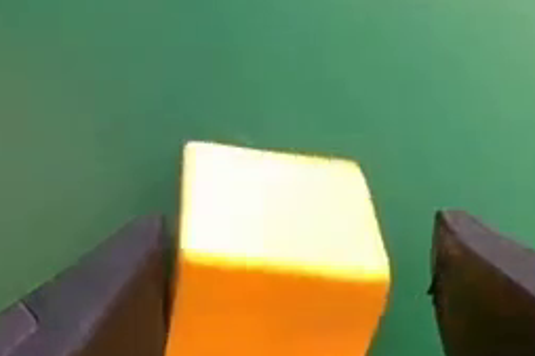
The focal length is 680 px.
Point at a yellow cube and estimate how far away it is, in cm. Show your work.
Pixel: (272, 270)
Endpoints: (175, 267), (389, 288)
Apparent span = sqrt((389 - 175)^2 + (288 - 267)^2) = 215 px
True span ≈ 2.9 cm
Distance from the camera = focal length * true span / apparent span = 680 * 2.9 / 215 = 9.2 cm
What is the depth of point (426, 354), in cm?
11.3
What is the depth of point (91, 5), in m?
0.119
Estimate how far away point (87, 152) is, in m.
0.113
